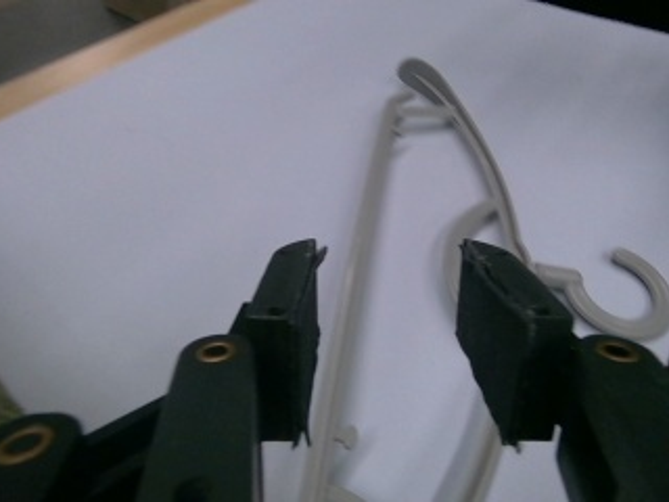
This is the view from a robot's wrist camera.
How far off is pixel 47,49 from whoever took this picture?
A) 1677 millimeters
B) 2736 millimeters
A
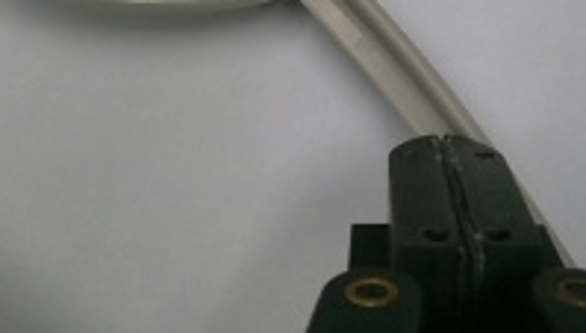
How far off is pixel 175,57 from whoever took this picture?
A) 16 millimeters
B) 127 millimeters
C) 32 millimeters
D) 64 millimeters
B
